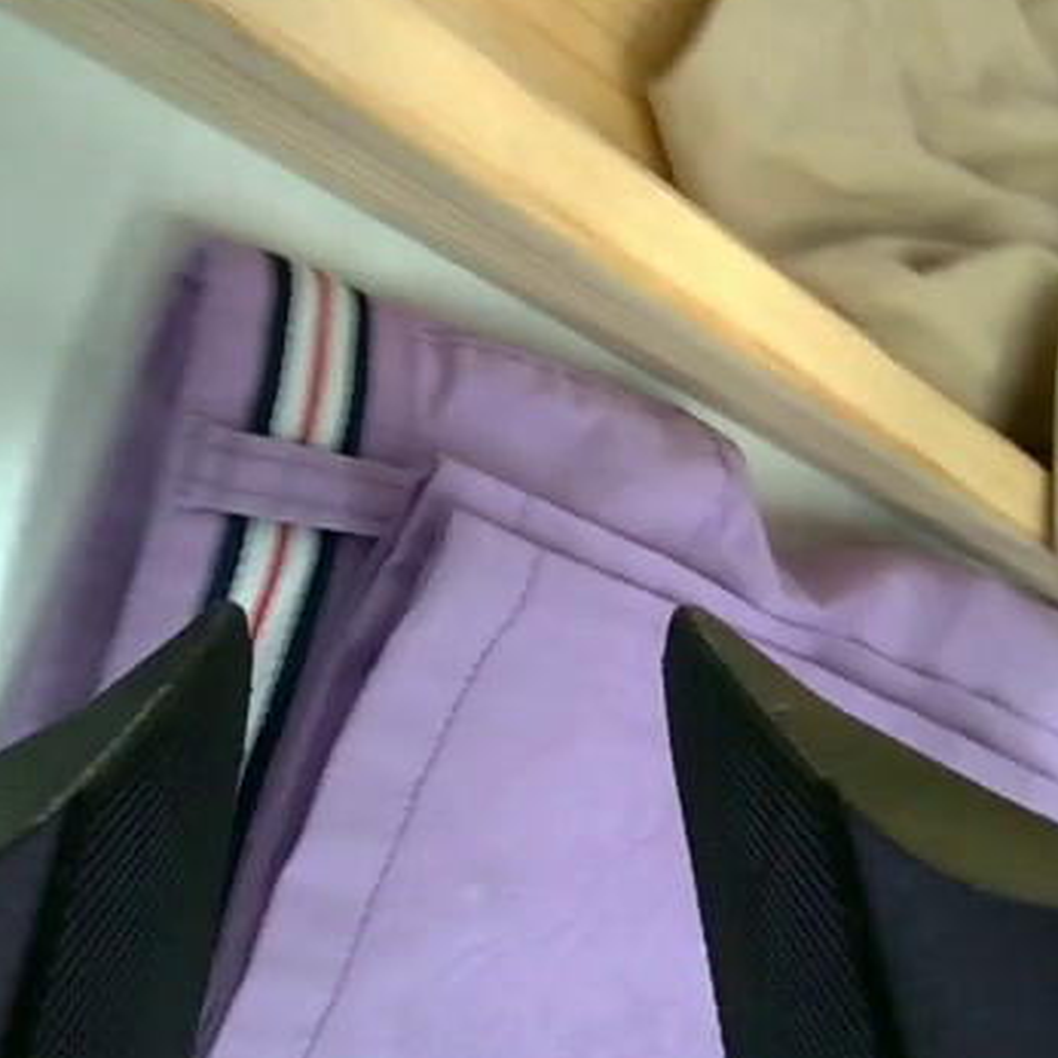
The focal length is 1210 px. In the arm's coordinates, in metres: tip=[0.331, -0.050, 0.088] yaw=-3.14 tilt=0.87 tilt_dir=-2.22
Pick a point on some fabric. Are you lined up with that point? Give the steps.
Fabric: at (509, 921)
Where the gripper would land if lowered vertically: (306, 575)
Gap right in the picture: about 0.043 m
Gap up in the picture: about -0.076 m
Picture right, in the arm's axes = (cos(yaw), sin(yaw)) = (cos(-3.14), sin(-3.14)) = (-1.000, -0.002)
Picture up, in the arm's axes = (-sin(yaw), cos(yaw)) = (0.002, -1.000)
Move = gap right * picture right + gap up * picture up = 0.043 * (-1.000, -0.002) + (-0.076) * (0.002, -1.000) = (-0.043, 0.076) m
Goal = tip + move = (0.331, -0.050) + (-0.043, 0.076) = (0.288, 0.026) m
Distance to move = sqrt((-0.043)^2 + 0.076^2) = 0.087 m
Lined up (within 0.02 m)? 0.087 >= 0.02, so no
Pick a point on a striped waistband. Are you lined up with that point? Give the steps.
Striped waistband: at (301, 414)
Where the gripper would land if lowered vertically: (306, 575)
Gap right in the picture: about 0.004 m
Gap up in the picture: about 0.023 m
Picture right, in the arm's axes = (cos(yaw), sin(yaw)) = (cos(-3.14), sin(-3.14)) = (-1.000, -0.002)
Picture up, in the arm's axes = (-sin(yaw), cos(yaw)) = (0.002, -1.000)
Move = gap right * picture right + gap up * picture up = 0.004 * (-1.000, -0.002) + 0.023 * (0.002, -1.000) = (-0.004, -0.023) m
Goal = tip + move = (0.331, -0.050) + (-0.004, -0.023) = (0.327, -0.073) m
Distance to move = sqrt((-0.004)^2 + (-0.023)^2) = 0.023 m
Lined up (within 0.02 m)? 0.023 >= 0.02, so no
